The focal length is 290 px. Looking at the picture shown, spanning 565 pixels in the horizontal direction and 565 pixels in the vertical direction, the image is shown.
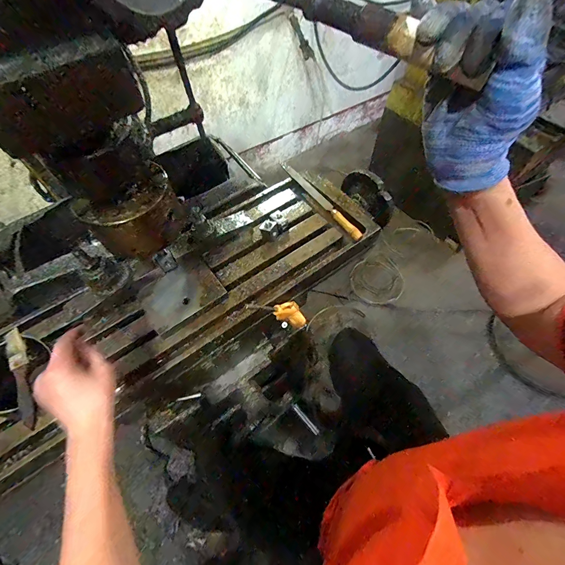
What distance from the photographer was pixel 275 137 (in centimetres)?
191.8

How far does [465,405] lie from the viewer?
3.988ft

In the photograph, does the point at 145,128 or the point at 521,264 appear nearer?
the point at 521,264

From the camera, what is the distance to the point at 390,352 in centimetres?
135.6

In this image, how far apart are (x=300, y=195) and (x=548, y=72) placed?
46.4 cm

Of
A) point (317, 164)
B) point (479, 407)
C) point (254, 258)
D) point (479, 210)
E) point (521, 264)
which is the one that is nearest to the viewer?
point (479, 210)

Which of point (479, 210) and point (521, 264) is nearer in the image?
point (479, 210)

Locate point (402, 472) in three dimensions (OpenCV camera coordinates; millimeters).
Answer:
(135, 212, 327)

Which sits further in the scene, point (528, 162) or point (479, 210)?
point (528, 162)

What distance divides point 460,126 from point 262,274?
0.378m

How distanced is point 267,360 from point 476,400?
106.3 cm

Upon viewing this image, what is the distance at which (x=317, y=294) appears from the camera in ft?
4.869

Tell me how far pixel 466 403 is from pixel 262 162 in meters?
1.759

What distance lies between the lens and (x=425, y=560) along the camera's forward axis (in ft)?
0.484

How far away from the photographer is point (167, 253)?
0.513 metres

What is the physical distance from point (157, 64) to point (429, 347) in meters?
1.737

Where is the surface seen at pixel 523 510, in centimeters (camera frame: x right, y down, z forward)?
(14.5, 13.7, 17.6)

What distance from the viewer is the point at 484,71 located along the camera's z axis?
0.639 feet

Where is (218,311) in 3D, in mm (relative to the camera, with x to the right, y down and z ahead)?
(-110, 50, 506)

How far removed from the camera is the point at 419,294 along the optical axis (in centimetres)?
138.8

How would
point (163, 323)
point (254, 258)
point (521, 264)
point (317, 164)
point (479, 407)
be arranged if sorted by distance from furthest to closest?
point (317, 164) → point (479, 407) → point (254, 258) → point (163, 323) → point (521, 264)

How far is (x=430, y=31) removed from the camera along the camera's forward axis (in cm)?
19.7

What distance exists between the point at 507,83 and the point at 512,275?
198mm
